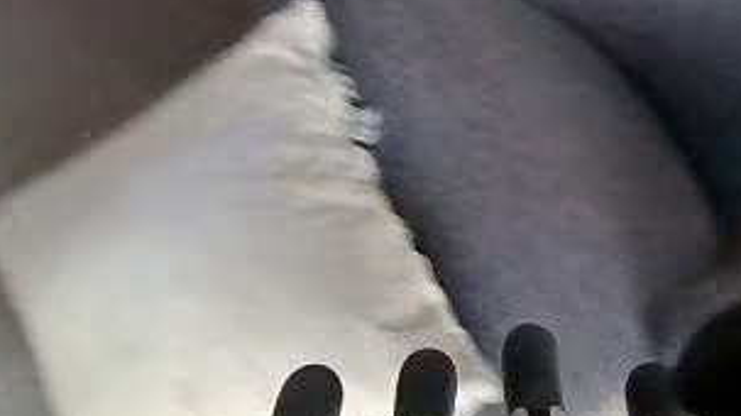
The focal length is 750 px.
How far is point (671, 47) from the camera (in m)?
1.084
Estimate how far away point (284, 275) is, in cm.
56.0
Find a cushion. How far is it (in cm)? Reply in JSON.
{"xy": [226, 287], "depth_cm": 56.4}
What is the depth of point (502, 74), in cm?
78.1
